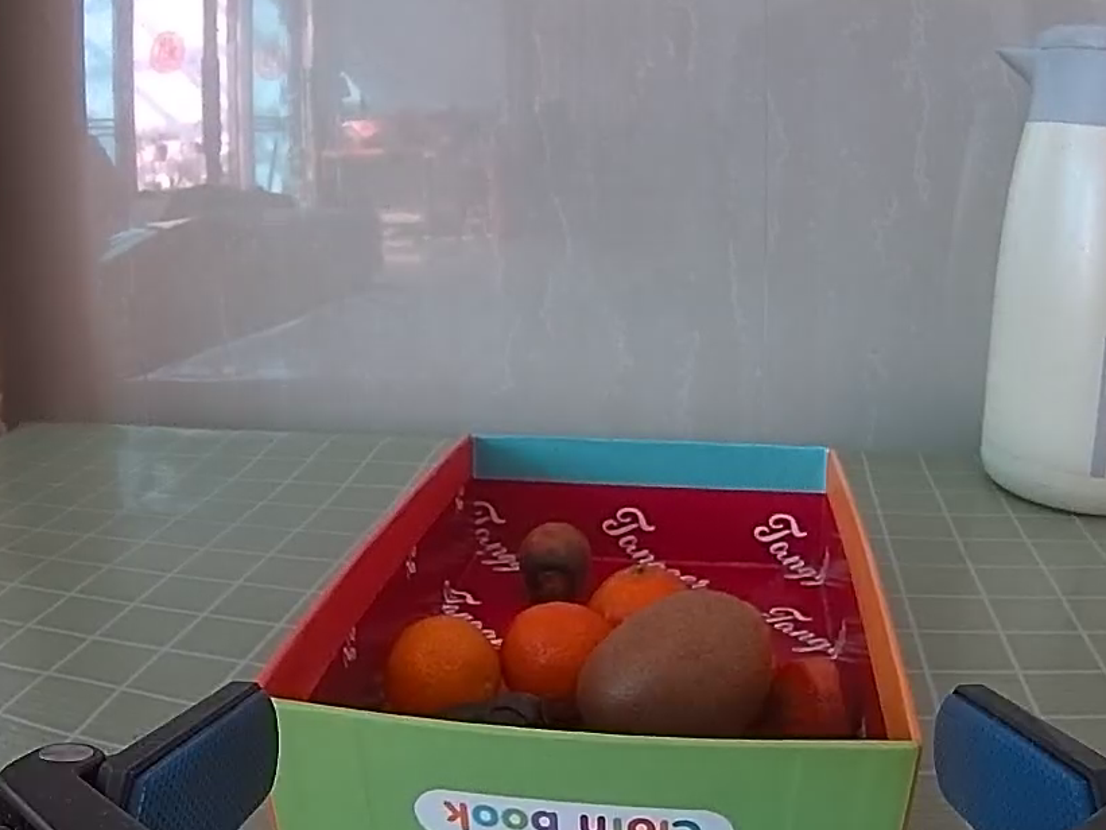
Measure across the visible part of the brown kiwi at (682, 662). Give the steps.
Physical size: about 5.5 cm
Opposite edges: (588, 658), (775, 666)
Apparent size = sqrt((775 - 588)^2 + (666 - 658)^2) = 187 px
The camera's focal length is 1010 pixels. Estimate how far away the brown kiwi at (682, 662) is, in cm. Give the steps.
Distance from the camera = focal length * physical size / apparent size = 1010 * 5.5 / 187 = 29.7 cm
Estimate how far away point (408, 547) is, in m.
0.371
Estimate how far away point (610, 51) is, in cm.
60.4
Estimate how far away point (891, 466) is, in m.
0.583
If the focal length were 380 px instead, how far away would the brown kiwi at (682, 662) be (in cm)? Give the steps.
Distance from the camera = focal length * physical size / apparent size = 380 * 5.5 / 187 = 11.2 cm
